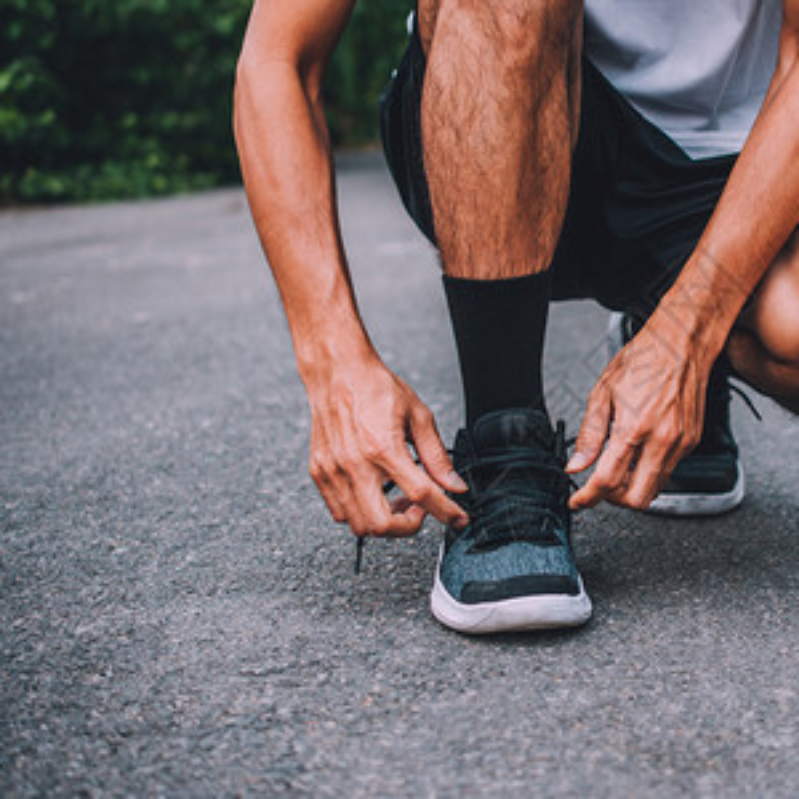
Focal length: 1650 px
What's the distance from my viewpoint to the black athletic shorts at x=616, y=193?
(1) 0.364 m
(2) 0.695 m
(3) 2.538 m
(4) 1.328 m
4

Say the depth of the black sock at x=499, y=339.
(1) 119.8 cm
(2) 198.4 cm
1

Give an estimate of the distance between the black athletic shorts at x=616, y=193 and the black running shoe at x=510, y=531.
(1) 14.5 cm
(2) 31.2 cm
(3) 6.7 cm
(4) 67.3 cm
2

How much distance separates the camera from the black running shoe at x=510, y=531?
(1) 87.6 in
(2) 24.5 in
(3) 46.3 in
3

